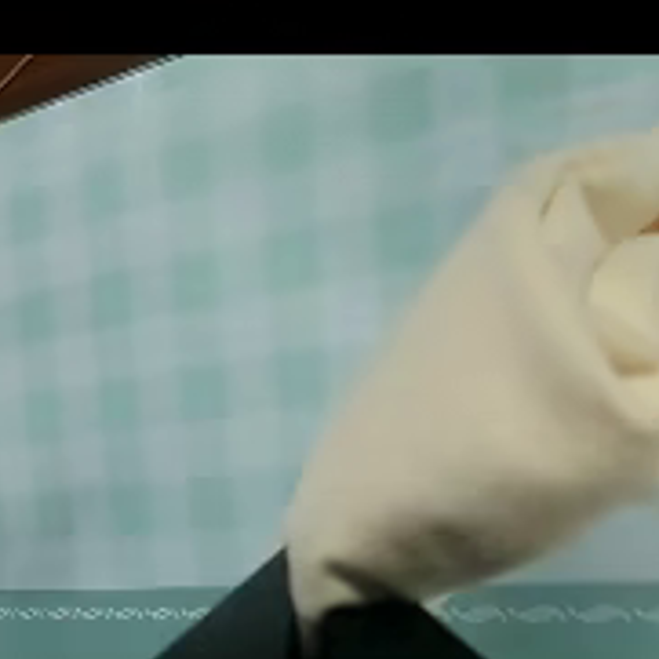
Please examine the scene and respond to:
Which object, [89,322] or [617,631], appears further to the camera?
[89,322]

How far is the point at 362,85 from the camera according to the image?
0.533 meters

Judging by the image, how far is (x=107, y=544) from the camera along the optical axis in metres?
0.633

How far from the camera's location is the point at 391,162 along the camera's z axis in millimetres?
524

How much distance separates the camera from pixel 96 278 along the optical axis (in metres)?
0.634

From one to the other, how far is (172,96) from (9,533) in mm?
381

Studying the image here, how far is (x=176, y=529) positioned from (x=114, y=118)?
306mm

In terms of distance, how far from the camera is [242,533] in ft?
1.883

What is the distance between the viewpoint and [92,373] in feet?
2.088

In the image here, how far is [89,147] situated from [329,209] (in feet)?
0.697

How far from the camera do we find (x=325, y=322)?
0.545m

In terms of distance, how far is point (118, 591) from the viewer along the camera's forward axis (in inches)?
24.66

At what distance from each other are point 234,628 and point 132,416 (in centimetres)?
49.8

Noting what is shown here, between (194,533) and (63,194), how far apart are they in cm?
27.9

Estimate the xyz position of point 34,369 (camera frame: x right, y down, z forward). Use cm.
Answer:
(-23.7, 3.2, 66.5)

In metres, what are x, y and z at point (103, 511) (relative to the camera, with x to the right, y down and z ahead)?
(-0.176, 0.142, 0.636)

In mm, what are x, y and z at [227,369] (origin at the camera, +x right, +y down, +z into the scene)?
(-71, 28, 581)

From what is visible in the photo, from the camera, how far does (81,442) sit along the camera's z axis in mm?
644

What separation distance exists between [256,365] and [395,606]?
0.423m
